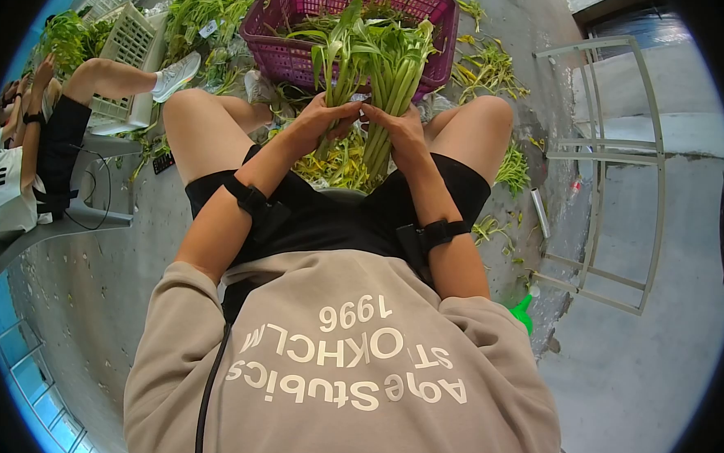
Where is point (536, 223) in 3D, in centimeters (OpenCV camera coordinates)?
(99.2, -1.6, 117.5)

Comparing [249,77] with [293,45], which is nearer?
[293,45]

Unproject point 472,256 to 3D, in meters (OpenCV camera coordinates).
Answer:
(0.175, 0.048, 0.368)

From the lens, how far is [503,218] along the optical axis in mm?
1124

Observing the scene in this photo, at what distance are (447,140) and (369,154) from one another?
0.166m

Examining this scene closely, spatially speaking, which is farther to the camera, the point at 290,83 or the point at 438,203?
the point at 290,83

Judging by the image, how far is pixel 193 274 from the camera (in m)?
0.263

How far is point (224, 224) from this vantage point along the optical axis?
0.303 m

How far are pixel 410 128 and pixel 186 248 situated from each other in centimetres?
37.7

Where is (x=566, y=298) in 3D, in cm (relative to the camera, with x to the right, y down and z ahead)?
(151.7, 52.7, 134.0)

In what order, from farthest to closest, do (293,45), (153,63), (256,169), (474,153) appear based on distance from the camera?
1. (153,63)
2. (293,45)
3. (474,153)
4. (256,169)

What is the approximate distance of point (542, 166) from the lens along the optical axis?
3.746ft

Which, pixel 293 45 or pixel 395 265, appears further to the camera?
pixel 293 45

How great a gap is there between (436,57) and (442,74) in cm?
13.7

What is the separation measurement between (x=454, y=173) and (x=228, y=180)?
0.377m

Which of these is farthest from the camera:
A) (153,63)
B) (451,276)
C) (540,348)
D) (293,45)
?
(540,348)

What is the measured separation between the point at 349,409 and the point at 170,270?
26.9 centimetres

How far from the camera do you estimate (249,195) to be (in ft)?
1.088

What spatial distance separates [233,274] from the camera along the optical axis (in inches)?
14.82

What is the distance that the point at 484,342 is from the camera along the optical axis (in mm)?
254

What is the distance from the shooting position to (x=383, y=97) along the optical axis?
37.5cm

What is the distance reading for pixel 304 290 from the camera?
0.309 metres

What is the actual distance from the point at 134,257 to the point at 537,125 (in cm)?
226.1
